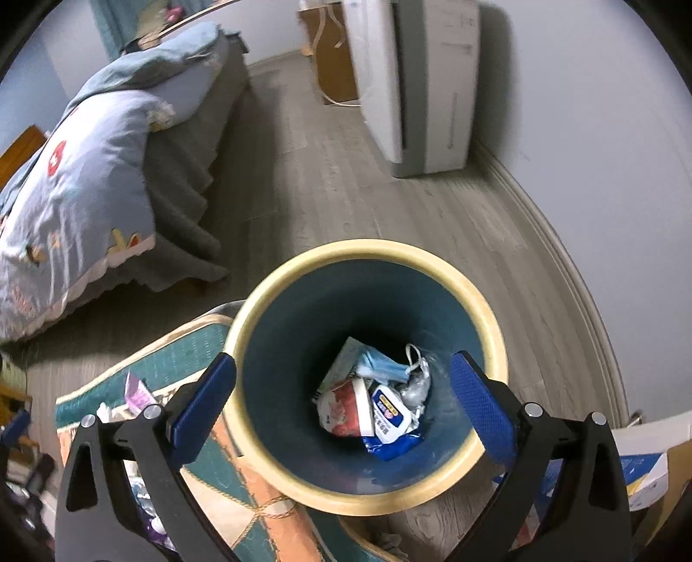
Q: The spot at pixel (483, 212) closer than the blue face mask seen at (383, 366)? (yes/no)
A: no
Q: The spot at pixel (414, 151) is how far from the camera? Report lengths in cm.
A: 62.5 centimetres
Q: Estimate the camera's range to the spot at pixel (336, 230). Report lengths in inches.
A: 25.1 inches
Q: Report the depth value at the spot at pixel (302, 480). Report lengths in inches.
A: 7.0 inches
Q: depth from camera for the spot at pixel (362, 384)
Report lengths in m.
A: 0.375 metres
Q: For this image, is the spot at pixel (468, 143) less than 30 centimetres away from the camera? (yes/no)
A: no
